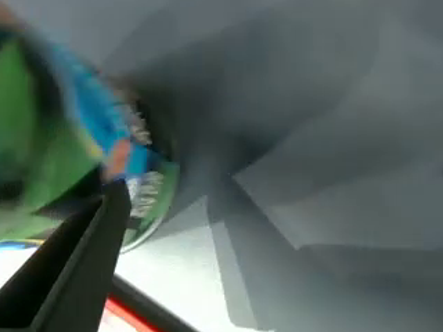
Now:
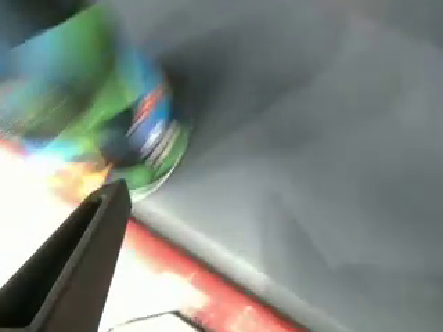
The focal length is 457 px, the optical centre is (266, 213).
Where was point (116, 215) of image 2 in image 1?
on the gripper
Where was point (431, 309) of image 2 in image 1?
out of view
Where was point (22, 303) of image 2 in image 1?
on the gripper
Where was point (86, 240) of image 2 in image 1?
on the gripper
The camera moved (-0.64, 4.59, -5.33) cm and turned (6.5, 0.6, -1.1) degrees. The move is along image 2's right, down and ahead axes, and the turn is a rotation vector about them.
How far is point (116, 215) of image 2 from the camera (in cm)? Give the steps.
Same point in image 1: it moves with the camera, so can't triangulate
Depth ≈ 11.8 cm
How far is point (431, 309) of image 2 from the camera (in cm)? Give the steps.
Same point in image 1: out of view, so can't triangulate
Depth ≈ 18.9 cm
